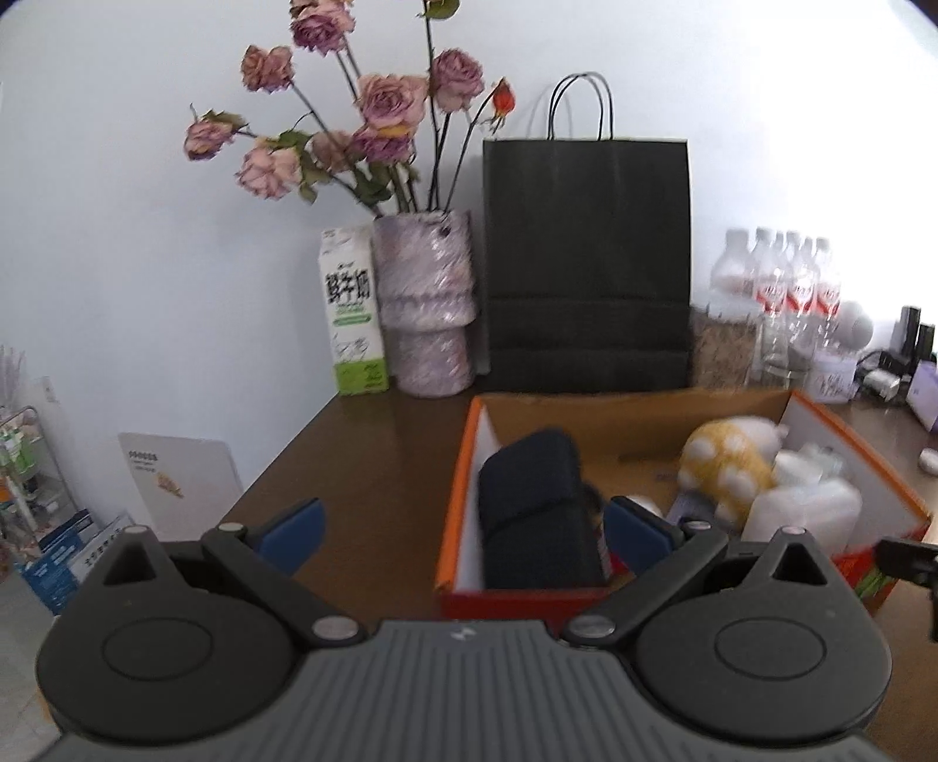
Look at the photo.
nearer the camera? the plush toy at (727, 459) or the milk carton at (346, 271)
(a) the milk carton
(b) the plush toy
(b)
Measure the plush toy at (727, 459) to the white bottle at (828, 506), straight line.
(a) 365 millimetres
(b) 98 millimetres
(c) 189 millimetres
(b)
Measure longest side of the milk carton at (346, 271).
(a) 341 millimetres
(b) 236 millimetres
(c) 164 millimetres
(b)
